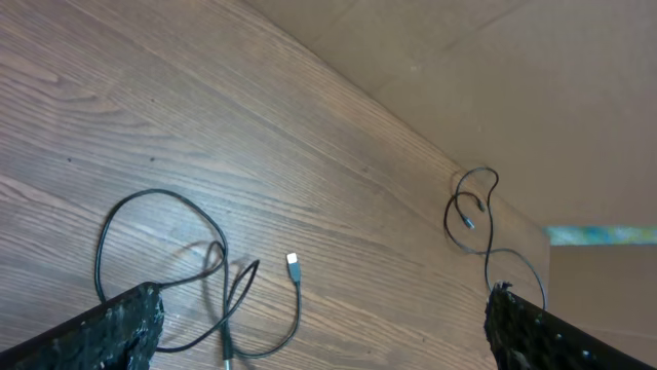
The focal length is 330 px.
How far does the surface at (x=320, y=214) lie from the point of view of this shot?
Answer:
Around 0.545m.
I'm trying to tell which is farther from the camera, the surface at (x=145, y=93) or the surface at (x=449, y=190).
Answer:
The surface at (x=449, y=190).
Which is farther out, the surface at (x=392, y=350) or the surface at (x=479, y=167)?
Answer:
The surface at (x=479, y=167).
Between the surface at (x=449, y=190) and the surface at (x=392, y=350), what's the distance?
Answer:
Around 0.356m.
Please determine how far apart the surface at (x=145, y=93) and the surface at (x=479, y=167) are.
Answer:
Around 0.674m.
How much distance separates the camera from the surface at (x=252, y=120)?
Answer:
Around 0.502m.
